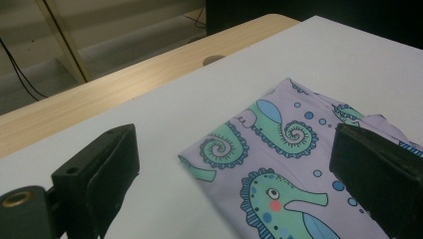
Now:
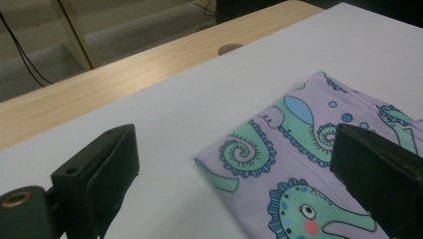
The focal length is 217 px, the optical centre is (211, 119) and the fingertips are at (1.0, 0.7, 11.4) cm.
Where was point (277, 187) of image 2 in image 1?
[249, 176]
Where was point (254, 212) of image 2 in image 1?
[229, 196]
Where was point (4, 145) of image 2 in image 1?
[8, 152]
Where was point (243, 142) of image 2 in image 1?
[221, 140]
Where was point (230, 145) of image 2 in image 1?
[209, 142]
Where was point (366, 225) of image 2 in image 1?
[320, 201]
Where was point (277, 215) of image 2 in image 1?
[248, 198]
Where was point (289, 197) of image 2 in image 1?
[258, 183]
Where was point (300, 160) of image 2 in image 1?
[269, 153]
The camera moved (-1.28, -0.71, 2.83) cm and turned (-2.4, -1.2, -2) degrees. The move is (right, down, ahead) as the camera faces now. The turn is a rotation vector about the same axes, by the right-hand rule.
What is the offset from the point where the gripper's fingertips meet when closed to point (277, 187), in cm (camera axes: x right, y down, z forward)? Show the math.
Same point in image 1: (249, 176)
Lens distortion: small
Without the rotation = (249, 176) rotated by (2.4, 1.2, 2) degrees = (251, 168)
Disparity in x = 251 - 277 = -26 px
Pixels from centre = 251 - 211 = 40 px
Depth = (focal length × move right - pixels from centre × move ahead) / disparity = (217 × (-1.28) - 40 × 2.83) / (-26) = (-277.76 - 113.2) / (-26) = -390.96 / (-26) = 15.0 cm
Right of the camera = (x - centre x) × depth / focal length = (277 - 211) × 15.0 / 217 = 4.6 cm
Down from the camera = (y - centre y) × depth / focal length = (187 - 119) × 15.0 / 217 = 4.7 cm
Offset = (right, down, depth) - fingertips = (4.6, 4.7, 15.0) - (1.0, 0.7, 11.4) = (3.6, 4.0, 3.6) cm
Between the fingers? no
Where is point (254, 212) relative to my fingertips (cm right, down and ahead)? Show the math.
Same point in image 1: (229, 196)
Lens distortion: small
Without the rotation = (229, 196) rotated by (2.4, 1.2, 2) degrees = (231, 187)
Disparity in y = 187 - 212 = -25 px
Pixels from centre = 187 - 119 = 68 px
Depth = (focal length × move down - pixels from centre × move ahead) / disparity = (217 × (-0.71) - 68 × 2.83) / (-25) = (-154.07 - 192.44) / (-25) = -346.51 / (-25) = 13.9 cm
Right of the camera = (x - centre x) × depth / focal length = (254 - 211) × 13.9 / 217 = 2.8 cm
Down from the camera = (y - centre y) × depth / focal length = (212 - 119) × 13.9 / 217 = 6.0 cm
Offset = (right, down, depth) - fingertips = (2.8, 6.0, 13.9) - (1.0, 0.7, 11.4) = (1.8, 5.3, 2.5) cm
Between the fingers? no
